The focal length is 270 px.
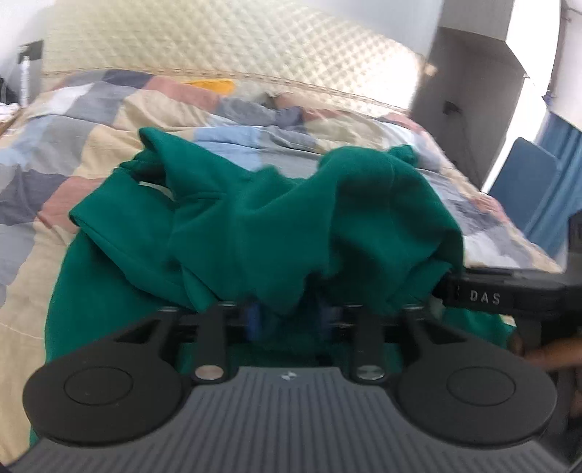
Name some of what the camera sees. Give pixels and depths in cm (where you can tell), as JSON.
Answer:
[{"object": "green hoodie", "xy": [254, 226]}, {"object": "patchwork quilt", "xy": [65, 153], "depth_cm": 42.2}]

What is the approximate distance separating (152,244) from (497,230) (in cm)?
85.1

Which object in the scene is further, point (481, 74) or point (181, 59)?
point (481, 74)

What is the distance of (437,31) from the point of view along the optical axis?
3.580 feet

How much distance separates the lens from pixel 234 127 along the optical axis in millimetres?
656

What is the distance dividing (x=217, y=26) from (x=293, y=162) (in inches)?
26.91

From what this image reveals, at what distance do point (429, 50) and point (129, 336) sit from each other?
175.7 cm

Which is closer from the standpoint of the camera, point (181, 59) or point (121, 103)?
point (121, 103)

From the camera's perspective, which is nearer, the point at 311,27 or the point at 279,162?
the point at 279,162

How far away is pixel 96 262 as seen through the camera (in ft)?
0.780

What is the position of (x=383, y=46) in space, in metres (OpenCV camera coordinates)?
(0.457, -0.901, 1.060)

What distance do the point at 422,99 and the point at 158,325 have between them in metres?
1.709

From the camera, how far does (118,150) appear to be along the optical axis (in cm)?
47.4

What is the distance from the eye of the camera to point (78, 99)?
1.729 feet

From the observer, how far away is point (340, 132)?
31.69 inches

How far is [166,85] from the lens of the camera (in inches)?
25.89

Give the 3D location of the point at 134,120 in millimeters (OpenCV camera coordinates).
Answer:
(-405, -281, 582)

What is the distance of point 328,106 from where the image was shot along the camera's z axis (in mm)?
986
